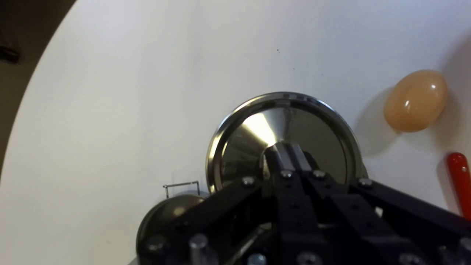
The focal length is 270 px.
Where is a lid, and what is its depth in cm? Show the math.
Location: (294, 125)
Edge pixels: (208, 145), (353, 134)
Size in pixels = sqrt((353 - 208)**2 + (145 - 134)**2) = 145 px
Actual size ~ 9.8 cm
Depth = focal length * actual size / size in pixels = 270 * 9.8 / 145 = 18.2 cm
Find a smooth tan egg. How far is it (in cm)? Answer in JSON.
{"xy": [415, 101], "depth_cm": 23.4}
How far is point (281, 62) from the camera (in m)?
0.274
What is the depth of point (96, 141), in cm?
28.7
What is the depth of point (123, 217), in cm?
29.0
